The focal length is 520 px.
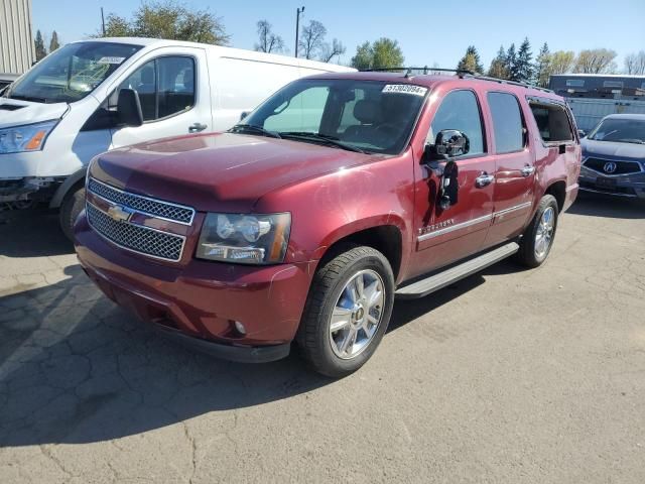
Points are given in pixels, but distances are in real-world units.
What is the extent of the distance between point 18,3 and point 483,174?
53.2ft

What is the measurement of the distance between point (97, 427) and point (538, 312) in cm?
366

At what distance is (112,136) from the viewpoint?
5203 mm

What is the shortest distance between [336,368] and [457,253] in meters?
1.56

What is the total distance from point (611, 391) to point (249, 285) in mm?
2529

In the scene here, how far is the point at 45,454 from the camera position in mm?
2500

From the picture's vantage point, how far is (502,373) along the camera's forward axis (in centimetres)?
354

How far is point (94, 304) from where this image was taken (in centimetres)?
405

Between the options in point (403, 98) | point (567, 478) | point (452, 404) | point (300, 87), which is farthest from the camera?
point (300, 87)

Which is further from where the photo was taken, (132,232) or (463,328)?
(463,328)

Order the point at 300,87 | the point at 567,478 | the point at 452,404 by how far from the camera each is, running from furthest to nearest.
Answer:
the point at 300,87 > the point at 452,404 > the point at 567,478

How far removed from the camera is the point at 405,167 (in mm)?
3389

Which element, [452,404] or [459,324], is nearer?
[452,404]

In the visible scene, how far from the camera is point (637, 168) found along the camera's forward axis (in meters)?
9.39

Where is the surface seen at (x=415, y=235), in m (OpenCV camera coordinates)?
(0.63, -0.04, 3.53)

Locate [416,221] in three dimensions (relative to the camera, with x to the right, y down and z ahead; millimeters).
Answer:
(633, -139, 3498)

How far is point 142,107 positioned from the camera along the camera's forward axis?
554cm

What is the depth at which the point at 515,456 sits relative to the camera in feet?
8.95

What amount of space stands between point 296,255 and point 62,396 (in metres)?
1.57

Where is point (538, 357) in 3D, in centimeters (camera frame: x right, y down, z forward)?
(158, 84, 380)

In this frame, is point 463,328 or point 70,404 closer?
point 70,404

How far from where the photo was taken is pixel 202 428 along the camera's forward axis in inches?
110

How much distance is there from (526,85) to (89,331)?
15.8 feet
